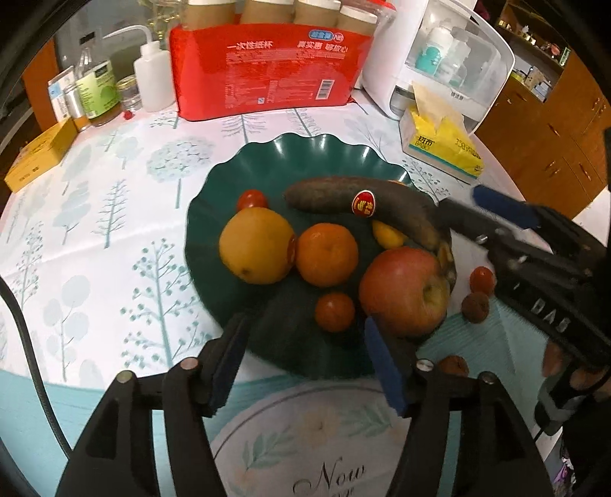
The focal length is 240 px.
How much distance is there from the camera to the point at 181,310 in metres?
0.160

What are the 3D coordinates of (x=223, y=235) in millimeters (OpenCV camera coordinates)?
(-52, -15, 146)

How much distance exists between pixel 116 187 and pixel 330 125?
0.979 ft

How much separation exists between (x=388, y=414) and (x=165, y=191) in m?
0.292

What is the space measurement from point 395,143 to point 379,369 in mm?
337

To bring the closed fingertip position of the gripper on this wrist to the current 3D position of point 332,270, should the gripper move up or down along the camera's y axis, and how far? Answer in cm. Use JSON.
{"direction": "up", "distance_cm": 2.7}

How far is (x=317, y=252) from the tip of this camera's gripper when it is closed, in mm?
47

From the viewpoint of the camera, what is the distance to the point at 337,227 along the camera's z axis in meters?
0.163

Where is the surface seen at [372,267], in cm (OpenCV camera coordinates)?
(4.7, 0.6, 15.7)

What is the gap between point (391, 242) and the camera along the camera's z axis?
17.7cm

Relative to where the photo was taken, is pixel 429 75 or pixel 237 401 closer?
pixel 237 401

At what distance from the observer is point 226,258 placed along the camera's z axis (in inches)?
5.73

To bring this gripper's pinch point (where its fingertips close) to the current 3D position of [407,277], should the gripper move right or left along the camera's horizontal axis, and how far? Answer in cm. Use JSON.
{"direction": "right", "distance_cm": 6.3}

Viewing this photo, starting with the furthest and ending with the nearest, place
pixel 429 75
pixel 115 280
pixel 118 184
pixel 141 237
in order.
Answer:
1. pixel 429 75
2. pixel 118 184
3. pixel 141 237
4. pixel 115 280

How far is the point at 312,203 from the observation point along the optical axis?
191mm

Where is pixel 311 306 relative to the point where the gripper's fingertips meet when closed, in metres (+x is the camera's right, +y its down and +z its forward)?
(0.006, 0.001, 0.044)

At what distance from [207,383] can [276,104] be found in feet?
1.157

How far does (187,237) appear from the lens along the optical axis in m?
0.161

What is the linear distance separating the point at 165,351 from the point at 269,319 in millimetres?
85

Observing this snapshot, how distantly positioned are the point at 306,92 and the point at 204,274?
0.984ft

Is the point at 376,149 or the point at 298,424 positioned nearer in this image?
the point at 298,424

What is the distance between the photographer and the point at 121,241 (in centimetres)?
17.5

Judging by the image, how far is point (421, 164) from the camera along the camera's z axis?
0.980 feet

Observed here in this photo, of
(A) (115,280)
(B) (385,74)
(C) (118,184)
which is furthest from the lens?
(B) (385,74)

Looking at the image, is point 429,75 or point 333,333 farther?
point 429,75

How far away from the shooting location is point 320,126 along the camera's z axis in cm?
29.6

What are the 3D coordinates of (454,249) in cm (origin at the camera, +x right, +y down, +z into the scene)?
(17.5, -1.1, 23.3)
